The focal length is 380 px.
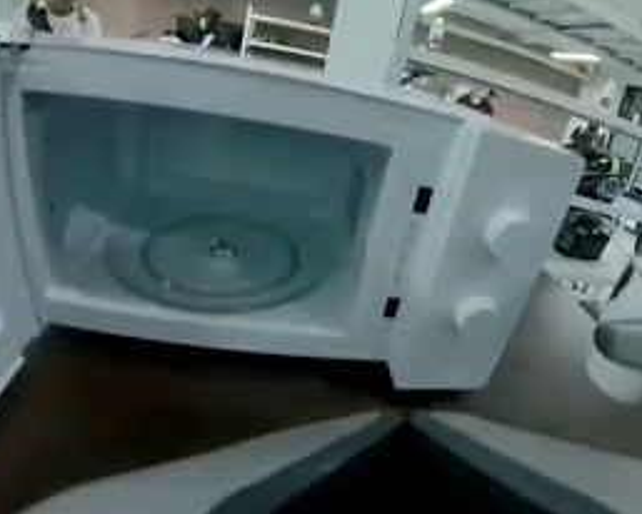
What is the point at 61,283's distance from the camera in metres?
0.321

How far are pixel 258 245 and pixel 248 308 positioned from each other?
4.43 inches

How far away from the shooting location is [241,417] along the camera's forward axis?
292 millimetres

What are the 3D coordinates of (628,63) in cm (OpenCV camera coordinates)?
(175.9, -116.4, 160.1)

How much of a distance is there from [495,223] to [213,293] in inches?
9.95

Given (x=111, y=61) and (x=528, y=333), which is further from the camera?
(x=528, y=333)

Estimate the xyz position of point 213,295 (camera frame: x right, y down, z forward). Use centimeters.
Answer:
(-9.8, 3.5, 35.0)

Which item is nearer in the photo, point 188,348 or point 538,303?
point 188,348

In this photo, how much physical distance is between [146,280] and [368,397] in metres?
0.227

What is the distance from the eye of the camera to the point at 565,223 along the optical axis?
1802 mm

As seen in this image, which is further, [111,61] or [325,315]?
[325,315]

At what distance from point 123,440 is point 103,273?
0.512ft

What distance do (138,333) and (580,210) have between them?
88.69 inches

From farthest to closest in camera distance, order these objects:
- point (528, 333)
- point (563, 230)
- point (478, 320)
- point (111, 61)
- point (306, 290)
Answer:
point (563, 230), point (528, 333), point (306, 290), point (478, 320), point (111, 61)

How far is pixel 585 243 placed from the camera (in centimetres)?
176.7

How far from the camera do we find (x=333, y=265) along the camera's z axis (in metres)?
0.420

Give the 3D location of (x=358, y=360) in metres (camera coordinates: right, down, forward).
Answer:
(0.035, 0.103, 0.368)

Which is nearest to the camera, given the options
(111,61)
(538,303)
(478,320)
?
(111,61)

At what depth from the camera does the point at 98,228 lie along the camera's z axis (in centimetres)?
39.0

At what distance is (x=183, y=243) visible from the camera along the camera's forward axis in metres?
0.419

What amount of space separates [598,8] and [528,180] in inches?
60.34

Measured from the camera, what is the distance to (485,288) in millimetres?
271

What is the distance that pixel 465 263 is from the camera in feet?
0.863
